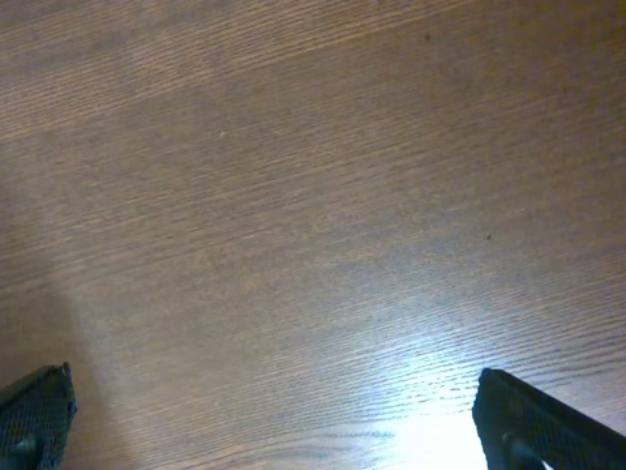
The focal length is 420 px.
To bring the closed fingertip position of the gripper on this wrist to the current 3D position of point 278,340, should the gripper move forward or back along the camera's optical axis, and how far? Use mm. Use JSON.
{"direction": "forward", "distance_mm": 198}

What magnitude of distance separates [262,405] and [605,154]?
0.288 metres

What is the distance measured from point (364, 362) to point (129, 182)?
20.2 cm

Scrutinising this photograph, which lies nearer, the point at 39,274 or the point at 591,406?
the point at 39,274

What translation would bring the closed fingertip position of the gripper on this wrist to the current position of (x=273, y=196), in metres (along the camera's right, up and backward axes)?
(-0.017, 0.060, -0.188)

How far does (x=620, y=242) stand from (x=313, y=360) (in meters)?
0.224

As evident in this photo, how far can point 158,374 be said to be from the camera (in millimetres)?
286

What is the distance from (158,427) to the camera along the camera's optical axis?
0.290 m

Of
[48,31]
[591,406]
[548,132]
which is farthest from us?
[591,406]

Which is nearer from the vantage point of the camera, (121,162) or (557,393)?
(121,162)

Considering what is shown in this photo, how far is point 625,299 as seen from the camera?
1.026 feet

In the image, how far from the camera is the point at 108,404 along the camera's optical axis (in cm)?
28.5

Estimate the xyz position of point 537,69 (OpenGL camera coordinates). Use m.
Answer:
(0.146, 0.108, -0.291)

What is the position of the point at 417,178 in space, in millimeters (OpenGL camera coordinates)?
(69, 38, -290)

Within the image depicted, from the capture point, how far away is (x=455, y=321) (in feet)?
0.993

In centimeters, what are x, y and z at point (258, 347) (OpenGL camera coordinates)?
(-3.8, -7.8, -29.1)

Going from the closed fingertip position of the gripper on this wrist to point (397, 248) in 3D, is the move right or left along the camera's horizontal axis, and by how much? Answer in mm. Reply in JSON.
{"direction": "right", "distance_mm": 66}

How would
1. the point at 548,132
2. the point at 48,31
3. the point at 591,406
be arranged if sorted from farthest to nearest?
the point at 591,406 → the point at 548,132 → the point at 48,31

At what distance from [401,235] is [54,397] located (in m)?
0.241

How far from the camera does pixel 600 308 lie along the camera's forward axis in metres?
0.312

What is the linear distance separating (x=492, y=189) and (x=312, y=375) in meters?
0.176

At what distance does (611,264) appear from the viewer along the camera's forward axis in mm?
309

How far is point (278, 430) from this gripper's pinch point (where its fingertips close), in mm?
230

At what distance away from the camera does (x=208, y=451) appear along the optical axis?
0.295m

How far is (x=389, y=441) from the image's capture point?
307 millimetres

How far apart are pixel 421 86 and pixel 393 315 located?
15.4cm
